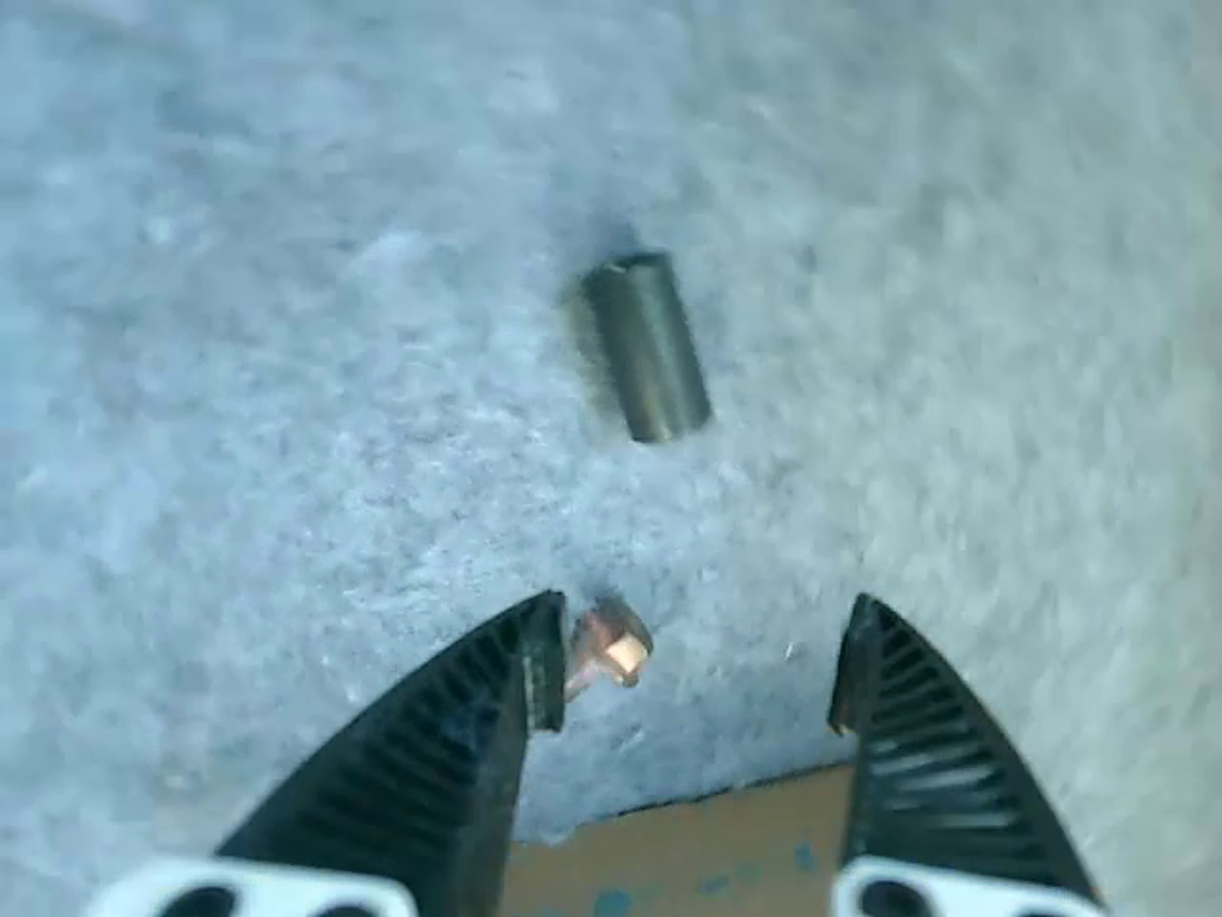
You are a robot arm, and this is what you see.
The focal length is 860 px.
**Question:** Judging by the image, how wide do you think the dark metal sleeve at (631, 291) is, in m?
**Answer:** About 0.017 m

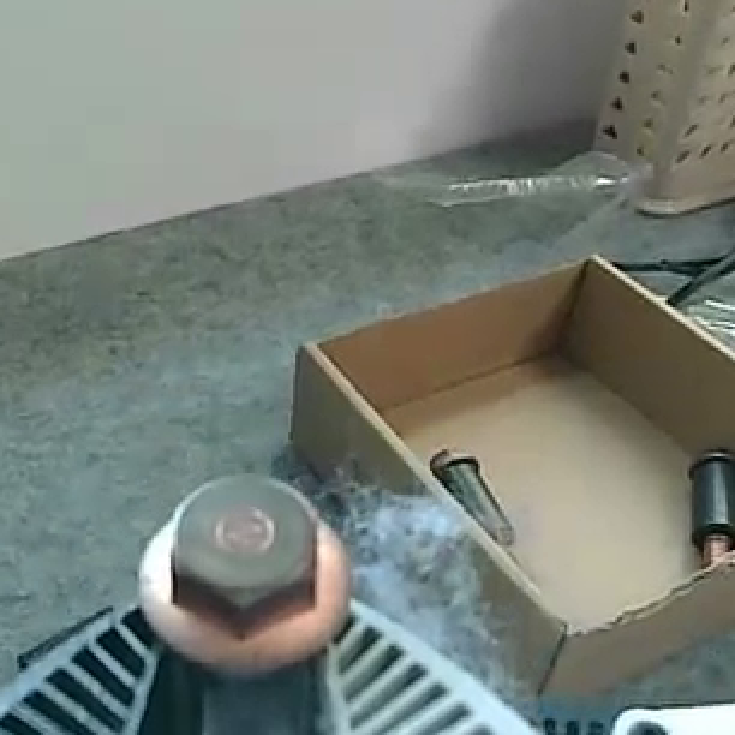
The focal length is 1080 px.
**Question:** Judging by the image, how wide do you think the pinched bolt at (243, 539) is, in m?
**Answer:** About 0.015 m

